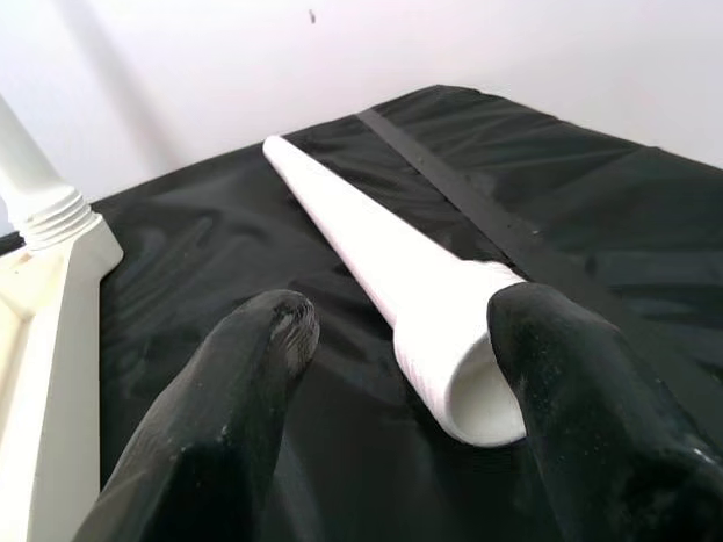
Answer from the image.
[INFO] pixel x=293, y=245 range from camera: 0.329 m.
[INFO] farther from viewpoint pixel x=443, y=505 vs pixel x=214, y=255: Pixel x=214, y=255.
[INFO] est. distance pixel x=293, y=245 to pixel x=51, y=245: 0.198 m.
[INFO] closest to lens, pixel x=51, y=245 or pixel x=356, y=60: Pixel x=51, y=245.
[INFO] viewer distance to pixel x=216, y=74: 0.561 m.
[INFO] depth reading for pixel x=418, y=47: 0.547 m.
